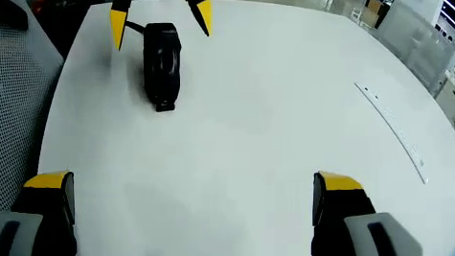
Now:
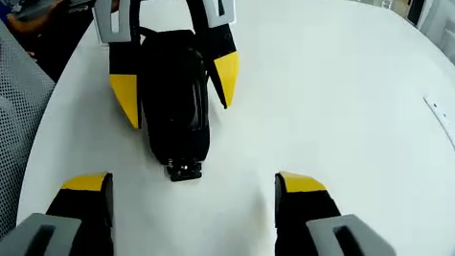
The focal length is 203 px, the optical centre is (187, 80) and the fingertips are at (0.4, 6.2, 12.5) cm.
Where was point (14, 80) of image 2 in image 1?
[34, 49]
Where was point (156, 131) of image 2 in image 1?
[147, 74]
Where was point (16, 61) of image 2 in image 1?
[35, 34]
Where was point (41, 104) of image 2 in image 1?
[53, 73]
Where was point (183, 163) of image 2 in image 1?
[165, 98]
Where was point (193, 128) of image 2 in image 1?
[170, 74]
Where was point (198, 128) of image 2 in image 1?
[174, 75]
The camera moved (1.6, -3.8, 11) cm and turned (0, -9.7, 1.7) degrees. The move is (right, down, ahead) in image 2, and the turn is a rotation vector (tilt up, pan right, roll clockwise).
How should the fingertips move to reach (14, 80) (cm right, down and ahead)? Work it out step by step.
Same point in image 1: (34, 49)
Lens distortion: too large to triangulate
Depth by eye ~ 18.2 cm
Right of the camera ~ -21.2 cm
Down from the camera ~ -0.1 cm
Offset = (right, down, depth) - fingertips = (-21.2, -0.1, 18.2) - (0.4, 6.2, 12.5) = (-21.6, -6.3, 5.7) cm
Would closing now pinch that exact spot? no
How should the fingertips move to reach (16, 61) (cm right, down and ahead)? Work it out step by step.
Same point in image 1: (35, 34)
Lens distortion: too large to triangulate
Depth by eye ~ 18.6 cm
Right of the camera ~ -21.3 cm
Down from the camera ~ -2.3 cm
Offset = (right, down, depth) - fingertips = (-21.3, -2.3, 18.6) - (0.4, 6.2, 12.5) = (-21.7, -8.5, 6.1) cm
Would closing now pinch that exact spot? no
